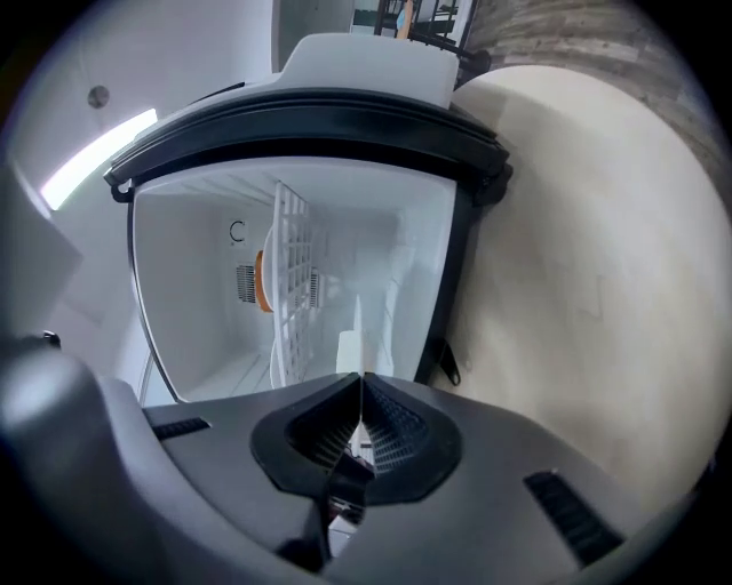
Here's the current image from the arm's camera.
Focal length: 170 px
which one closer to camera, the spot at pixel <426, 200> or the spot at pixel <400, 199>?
the spot at pixel <426, 200>

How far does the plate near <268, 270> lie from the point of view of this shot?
roughly 190 mm

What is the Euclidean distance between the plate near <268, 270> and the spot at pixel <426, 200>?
roughly 196 mm

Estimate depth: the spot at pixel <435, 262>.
roughly 165 mm

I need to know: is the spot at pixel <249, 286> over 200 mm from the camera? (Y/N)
Y

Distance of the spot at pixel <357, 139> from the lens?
roughly 107 mm

